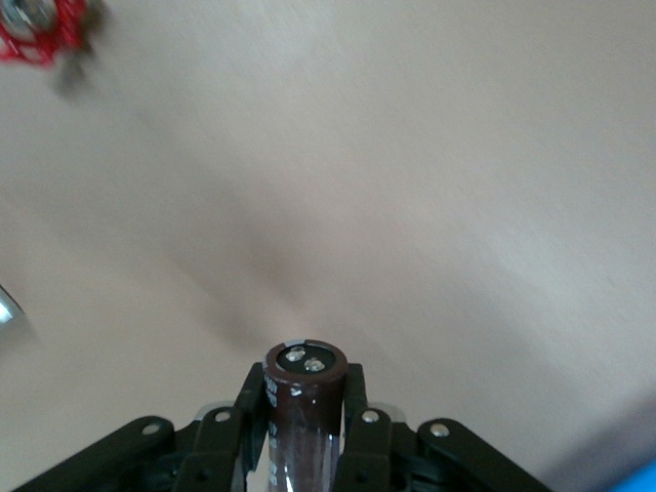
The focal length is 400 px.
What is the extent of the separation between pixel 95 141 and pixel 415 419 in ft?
0.781

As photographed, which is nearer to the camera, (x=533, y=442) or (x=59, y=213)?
(x=59, y=213)

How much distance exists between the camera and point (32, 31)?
167mm

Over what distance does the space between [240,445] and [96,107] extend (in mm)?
186

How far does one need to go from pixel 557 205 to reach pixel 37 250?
285 millimetres

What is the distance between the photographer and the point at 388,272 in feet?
0.710

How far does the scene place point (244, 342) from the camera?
23.1 centimetres

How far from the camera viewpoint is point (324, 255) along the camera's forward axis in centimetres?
21.6

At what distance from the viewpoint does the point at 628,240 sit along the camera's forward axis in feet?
0.673

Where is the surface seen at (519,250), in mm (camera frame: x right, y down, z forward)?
(100, 0, 210)

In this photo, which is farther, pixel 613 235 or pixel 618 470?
pixel 618 470

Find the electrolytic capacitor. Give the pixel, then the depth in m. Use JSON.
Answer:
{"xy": [304, 396], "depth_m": 0.131}

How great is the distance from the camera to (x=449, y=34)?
186 mm

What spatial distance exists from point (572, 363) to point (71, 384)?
0.985 feet

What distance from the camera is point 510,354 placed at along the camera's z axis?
0.225 metres

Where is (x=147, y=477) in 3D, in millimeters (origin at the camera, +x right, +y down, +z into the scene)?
(-49, 61, 105)

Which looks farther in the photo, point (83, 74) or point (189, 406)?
point (189, 406)

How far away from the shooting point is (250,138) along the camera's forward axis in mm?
203
